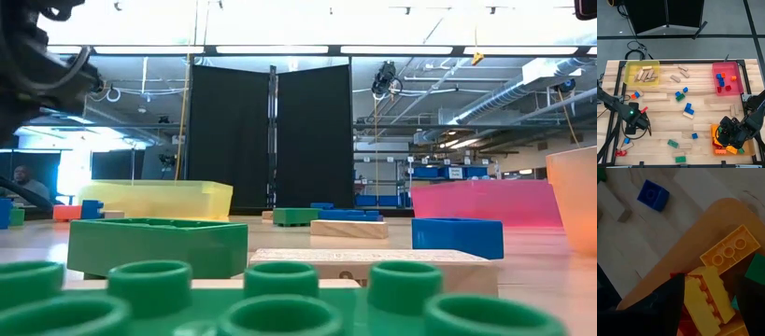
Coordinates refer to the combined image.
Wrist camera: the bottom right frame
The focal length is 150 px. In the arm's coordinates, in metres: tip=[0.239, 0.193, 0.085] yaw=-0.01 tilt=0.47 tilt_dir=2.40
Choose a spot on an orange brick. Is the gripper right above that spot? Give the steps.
Orange brick: at (730, 249)
Where the gripper would land: (727, 265)
Gap right in the picture ≈ 0.003 m
Gap up in the picture ≈ 0.018 m
Picture right, in the arm's axes = (cos(yaw), sin(yaw)) = (cos(-0.01), sin(-0.01)) = (1.000, -0.010)
Picture up, in the arm's axes = (-sin(yaw), cos(yaw)) = (0.010, 1.000)
Move = gap right × picture right + gap up × picture up = 0.003 × (1.000, -0.010) + 0.018 × (0.010, 1.000) = (0.003, 0.018) m
Goal = tip + move = (0.239, 0.193) + (0.003, 0.018) = (0.242, 0.211) m
Distance to move = √(0.003² + 0.018²) = 0.018 m
Lined up (within 0.02 m)? 0.018 < 0.02, so yes
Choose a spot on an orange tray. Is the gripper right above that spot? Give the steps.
Orange tray: at (723, 224)
Where the gripper would land: (727, 265)
Gap right in the picture ≈ -0.011 m
Gap up in the picture ≈ 0.051 m
Picture right, in the arm's axes = (cos(yaw), sin(yaw)) = (cos(-0.01), sin(-0.01)) = (1.000, -0.010)
Picture up, in the arm's axes = (-sin(yaw), cos(yaw)) = (0.010, 1.000)
Move = gap right × picture right + gap up × picture up = -0.011 × (1.000, -0.010) + 0.051 × (0.010, 1.000) = (-0.010, 0.051) m
Goal = tip + move = (0.239, 0.193) + (-0.010, 0.051) = (0.229, 0.244) m
Distance to move = √((-0.010)² + 0.051²) = 0.052 m
Lined up (within 0.02 m)? 0.052 ≥ 0.02, so no
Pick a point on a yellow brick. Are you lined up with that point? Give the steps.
Yellow brick: at (699, 304)
Where the gripper would land: (727, 265)
Gap right in the picture ≈ -0.024 m
Gap up in the picture ≈ -0.038 m
Picture right, in the arm's axes = (cos(yaw), sin(yaw)) = (cos(-0.01), sin(-0.01)) = (1.000, -0.010)
Picture up, in the arm's axes = (-sin(yaw), cos(yaw)) = (0.010, 1.000)
Move = gap right × picture right + gap up × picture up = -0.024 × (1.000, -0.010) + (-0.038) × (0.010, 1.000) = (-0.024, -0.038) m
Goal = tip + move = (0.239, 0.193) + (-0.024, -0.038) = (0.215, 0.155) m
Distance to move = √((-0.024)² + (-0.038)²) = 0.045 m
Lined up (within 0.02 m)? 0.045 ≥ 0.02, so no
